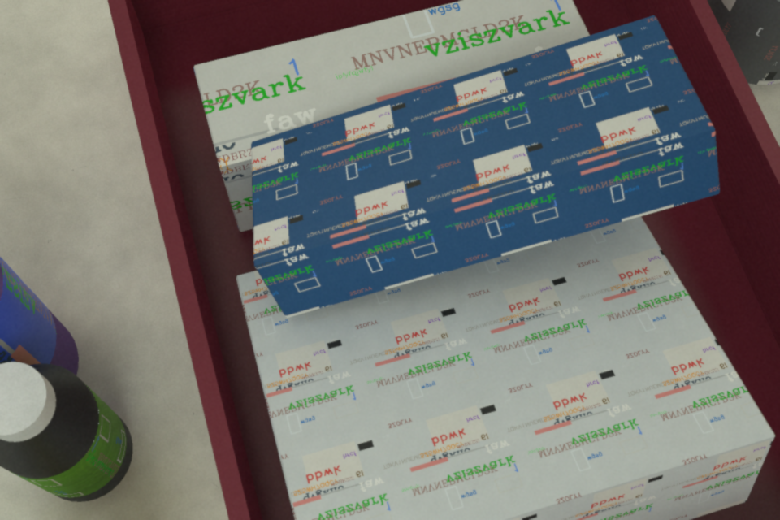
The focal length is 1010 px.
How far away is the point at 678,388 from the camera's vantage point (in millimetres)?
425

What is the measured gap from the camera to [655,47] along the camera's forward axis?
1.480ft

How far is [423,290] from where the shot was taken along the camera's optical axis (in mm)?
469

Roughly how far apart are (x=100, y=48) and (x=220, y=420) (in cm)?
27.0

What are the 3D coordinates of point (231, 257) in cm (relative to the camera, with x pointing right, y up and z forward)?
(-8.6, 0.2, 54.7)

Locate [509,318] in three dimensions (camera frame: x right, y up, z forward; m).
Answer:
(0.054, -0.026, 0.455)

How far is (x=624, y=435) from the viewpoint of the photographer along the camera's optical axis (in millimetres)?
414

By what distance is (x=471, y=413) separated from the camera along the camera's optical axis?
16.75 inches

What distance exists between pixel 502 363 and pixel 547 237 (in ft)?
0.193

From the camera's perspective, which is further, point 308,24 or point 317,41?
point 308,24

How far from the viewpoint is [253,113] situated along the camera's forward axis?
501 millimetres

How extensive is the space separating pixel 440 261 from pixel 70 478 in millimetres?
193

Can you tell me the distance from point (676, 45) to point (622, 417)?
23.7 cm

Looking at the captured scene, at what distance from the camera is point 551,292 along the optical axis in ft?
1.517

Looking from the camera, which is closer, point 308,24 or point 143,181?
point 143,181

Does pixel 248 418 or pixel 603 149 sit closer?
pixel 603 149

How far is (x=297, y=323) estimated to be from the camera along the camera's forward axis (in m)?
0.462
